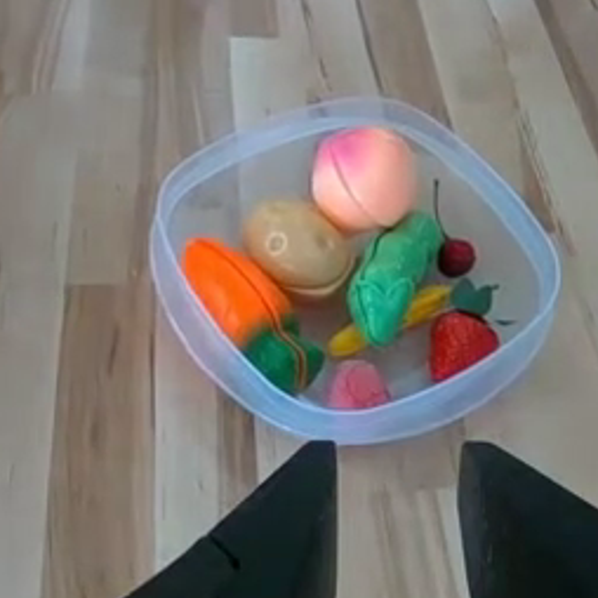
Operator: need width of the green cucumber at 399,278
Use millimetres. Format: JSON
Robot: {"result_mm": 28}
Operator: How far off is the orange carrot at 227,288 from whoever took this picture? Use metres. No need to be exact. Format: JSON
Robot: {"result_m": 0.34}
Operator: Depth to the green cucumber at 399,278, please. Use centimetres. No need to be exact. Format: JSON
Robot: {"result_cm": 34}
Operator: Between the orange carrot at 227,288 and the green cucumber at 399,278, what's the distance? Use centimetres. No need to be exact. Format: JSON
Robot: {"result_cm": 8}
